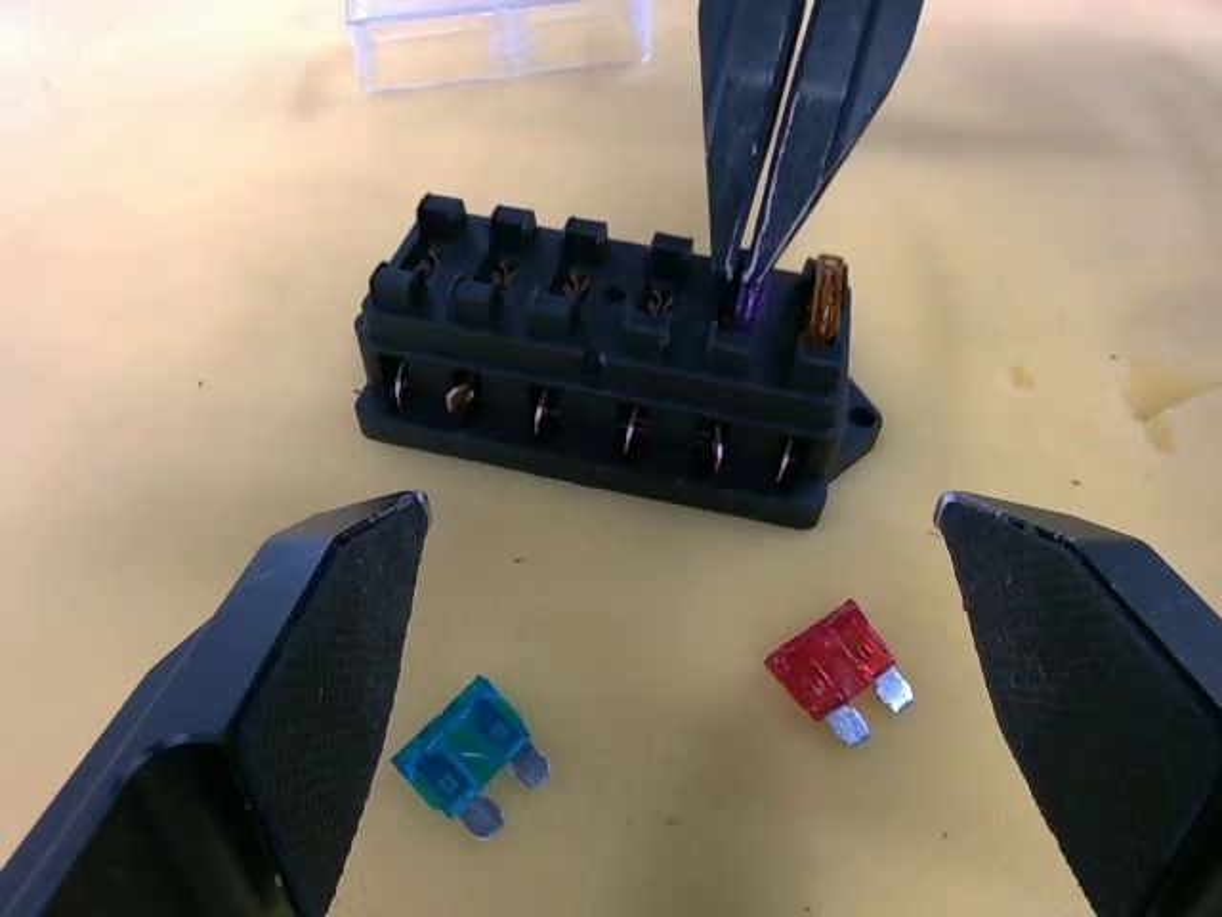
In image terms, the vertical direction the red fuse at [837, 658] must move to reach the black fuse box at [569, 354] is up.
For the teal fuse at [478, 736] to get to the red fuse at [837, 658], it must be dragged across the image to the right.
Toward the black fuse box at [569, 354], the teal fuse at [478, 736] must move in the image in this vertical direction: up.
To place the black fuse box at [569, 354] at the red fuse at [837, 658], the robot would have to move it horizontally to the right in the image.
